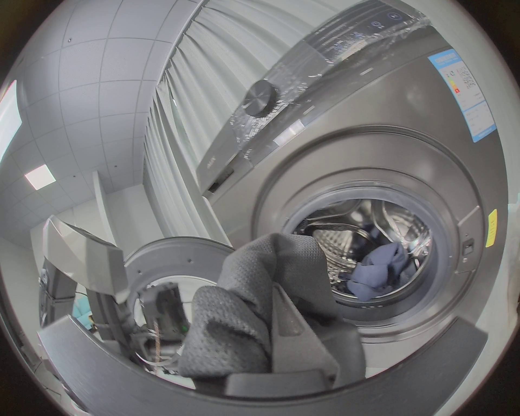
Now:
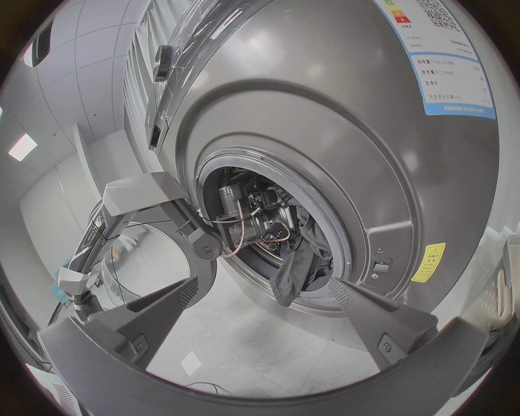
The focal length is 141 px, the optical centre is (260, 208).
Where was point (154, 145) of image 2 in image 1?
[212, 190]
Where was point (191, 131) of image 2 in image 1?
[287, 170]
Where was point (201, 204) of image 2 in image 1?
hidden
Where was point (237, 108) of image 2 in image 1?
[362, 147]
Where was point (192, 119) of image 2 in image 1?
[295, 157]
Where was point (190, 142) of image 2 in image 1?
[283, 182]
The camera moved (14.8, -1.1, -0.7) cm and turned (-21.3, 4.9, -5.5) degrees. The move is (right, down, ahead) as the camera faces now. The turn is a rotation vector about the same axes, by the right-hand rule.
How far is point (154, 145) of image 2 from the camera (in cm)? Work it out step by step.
Same point in image 1: (212, 190)
Lens distortion: too large to triangulate
Depth by eye ~ 30.7 cm
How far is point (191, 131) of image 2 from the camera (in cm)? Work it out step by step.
Same point in image 1: (287, 170)
Lens distortion: too large to triangulate
Depth by eye ~ 19.7 cm
